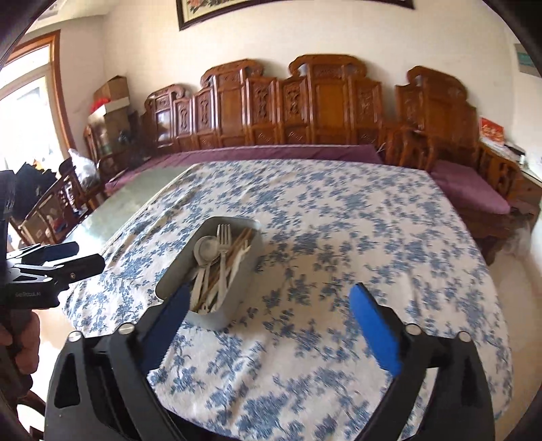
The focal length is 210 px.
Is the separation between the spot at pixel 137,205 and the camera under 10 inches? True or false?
False
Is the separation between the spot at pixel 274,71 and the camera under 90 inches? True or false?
True
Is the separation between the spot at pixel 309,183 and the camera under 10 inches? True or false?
False
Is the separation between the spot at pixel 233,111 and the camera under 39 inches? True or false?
False
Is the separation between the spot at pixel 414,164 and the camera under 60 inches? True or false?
True
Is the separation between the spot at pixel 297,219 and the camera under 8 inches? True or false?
False
